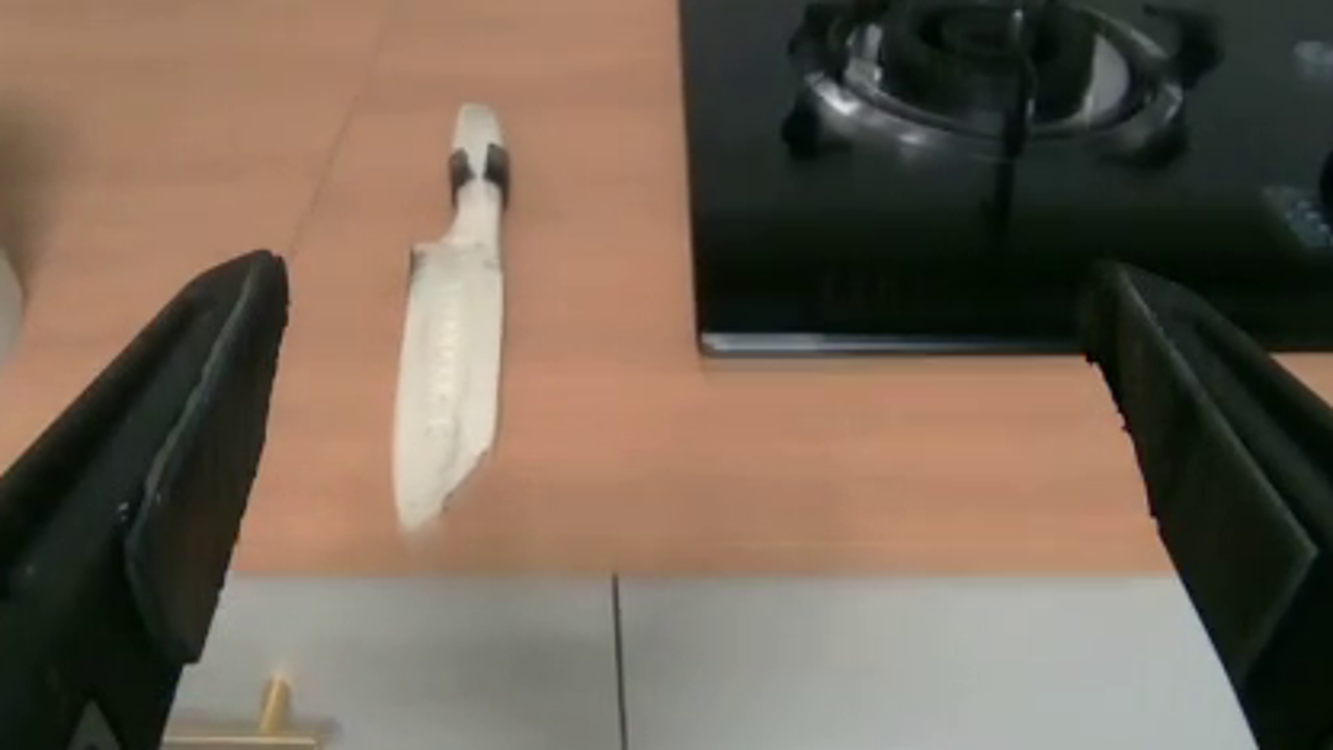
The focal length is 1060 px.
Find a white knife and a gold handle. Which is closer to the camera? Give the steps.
White knife: at (450, 357), depth ≈ 40.3 cm
Gold handle: at (273, 741), depth ≈ 47.4 cm
Comparison: 40.3 < 47.4
Closer to the camera: white knife
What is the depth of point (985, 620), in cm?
42.3
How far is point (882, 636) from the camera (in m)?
0.433
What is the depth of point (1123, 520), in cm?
35.6
